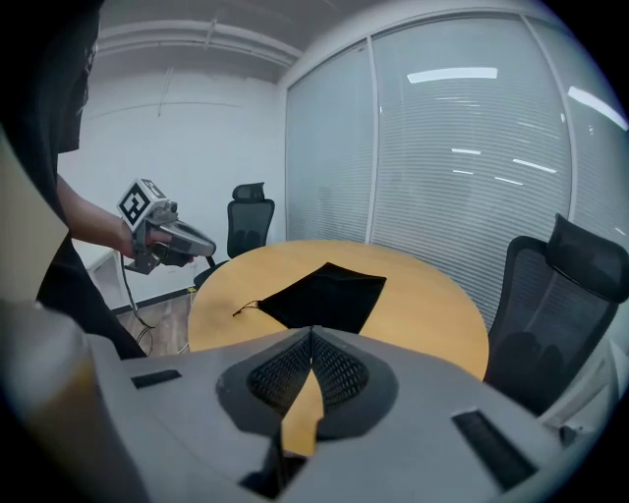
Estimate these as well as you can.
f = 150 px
Along the camera's viewing axis, the bag at x=329, y=292 is 42 cm out.
A string stretched from the bag at x=329, y=292 to the surface at x=193, y=264 would measure 168 cm.
The image puts the surface at x=218, y=174 at a depth of 125 cm.
Seen from the camera, the surface at x=193, y=264 lies further off than the surface at x=200, y=140 by about 33 cm.
